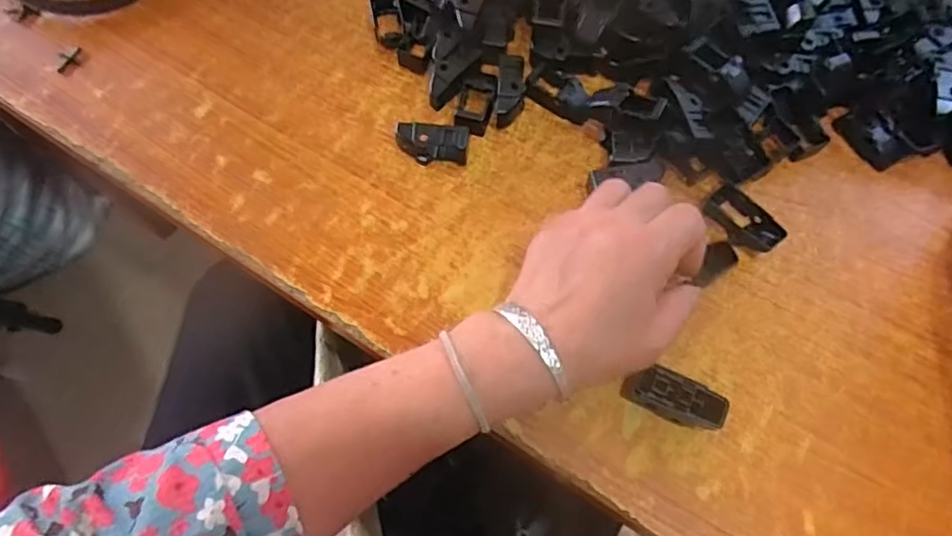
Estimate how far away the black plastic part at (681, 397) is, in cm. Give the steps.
Edge pixels: (625, 378), (724, 423)
True size ≈ 6.1 cm
Size in pixels = √((724 - 625)² + (423 - 378)²) = 109 px
Focal length ≈ 620 px
Distance = focal length × true size / size in pixels = 620 × 6.1 / 109 = 34.7 cm
